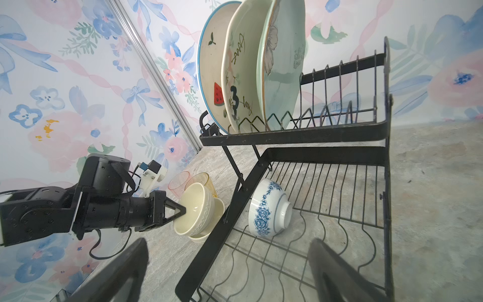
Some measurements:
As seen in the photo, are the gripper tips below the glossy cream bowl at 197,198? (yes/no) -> yes
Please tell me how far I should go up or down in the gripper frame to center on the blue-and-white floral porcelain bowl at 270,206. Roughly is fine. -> 14 cm down
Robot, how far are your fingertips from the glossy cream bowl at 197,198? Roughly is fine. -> 36 cm
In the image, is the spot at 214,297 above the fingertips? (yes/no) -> no
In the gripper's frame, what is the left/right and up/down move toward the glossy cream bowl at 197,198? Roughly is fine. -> 8 cm to the left, 21 cm down
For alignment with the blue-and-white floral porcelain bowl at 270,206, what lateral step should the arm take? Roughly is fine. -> 8 cm to the right
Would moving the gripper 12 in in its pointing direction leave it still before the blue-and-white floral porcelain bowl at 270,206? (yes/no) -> no
